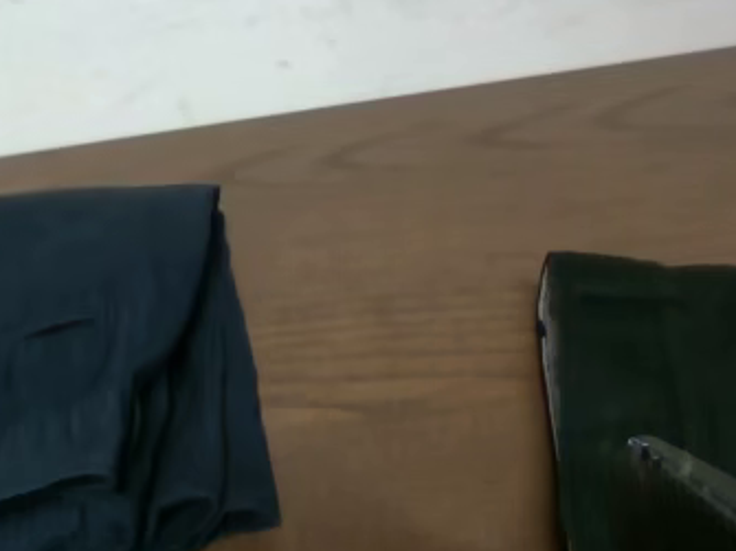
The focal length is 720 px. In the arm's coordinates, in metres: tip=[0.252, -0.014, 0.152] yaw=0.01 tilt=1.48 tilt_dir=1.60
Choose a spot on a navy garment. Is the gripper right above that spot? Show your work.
Navy garment: at (3, 330)
Going straight down, the gripper lands: below the picture
Gap right in the picture ≈ -0.137 m
Gap up in the picture ≈ 0.183 m
Picture right, in the arm's axes = (cos(yaw), sin(yaw)) = (cos(0.01), sin(0.01)) = (1.000, 0.010)
Picture up, in the arm's axes = (-sin(yaw), cos(yaw)) = (-0.010, 1.000)
Move = gap right × picture right + gap up × picture up = -0.137 × (1.000, 0.010) + 0.183 × (-0.010, 1.000) = (-0.139, 0.182) m
Goal = tip + move = (0.252, -0.014) + (-0.139, 0.182) = (0.113, 0.168) m
Length of the move = √((-0.139)² + 0.182²) = 0.229 m
Lined up (within 0.02 m)? 0.229 ≥ 0.02, so no
